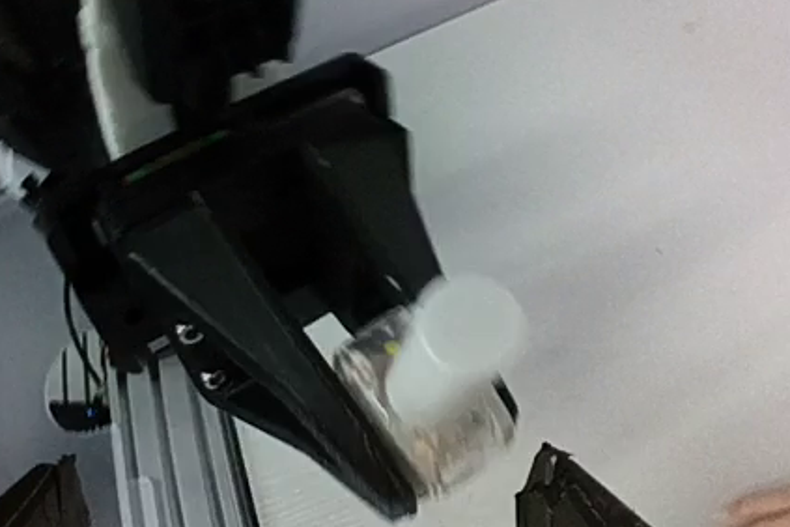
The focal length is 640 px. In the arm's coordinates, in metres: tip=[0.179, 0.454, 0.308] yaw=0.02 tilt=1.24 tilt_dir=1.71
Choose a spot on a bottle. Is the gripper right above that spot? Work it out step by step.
Bottle: at (439, 395)
Where the gripper would land: (364, 524)
Gap right in the image ~ 0.020 m
Gap up in the image ~ 0.016 m
Image right, in the arm's axes = (cos(yaw), sin(yaw)) = (cos(0.02), sin(0.02)) = (1.000, 0.020)
Image up, in the arm's axes = (-sin(yaw), cos(yaw)) = (-0.020, 1.000)
Move = gap right * image right + gap up * image up = 0.020 * (1.000, 0.020) + 0.016 * (-0.020, 1.000) = (0.020, 0.016) m
Goal = tip + move = (0.179, 0.454) + (0.020, 0.016) = (0.199, 0.470) m
Distance to move = sqrt(0.020**2 + 0.016**2) = 0.026 m
Lined up (within 0.02 m)? 0.026 >= 0.02, so no
